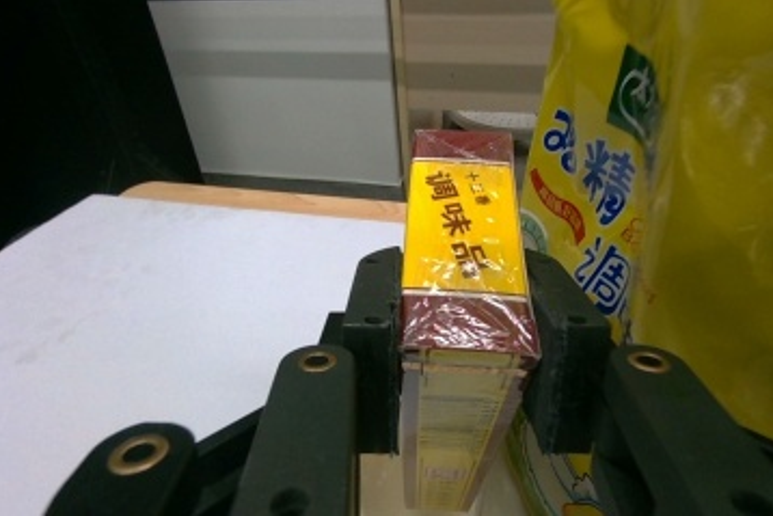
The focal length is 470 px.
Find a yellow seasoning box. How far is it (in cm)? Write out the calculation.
Position in the image: (469, 337)
Opposite edges: (402, 321), (534, 321)
Size in the image = 534 - 402 = 132 px
Actual size ≈ 2.3 cm
Depth = focal length × actual size / size in the image = 470 × 2.3 / 132 = 8.2 cm
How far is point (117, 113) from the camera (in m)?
1.18
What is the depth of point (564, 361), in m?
0.08
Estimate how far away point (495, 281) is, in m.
0.09
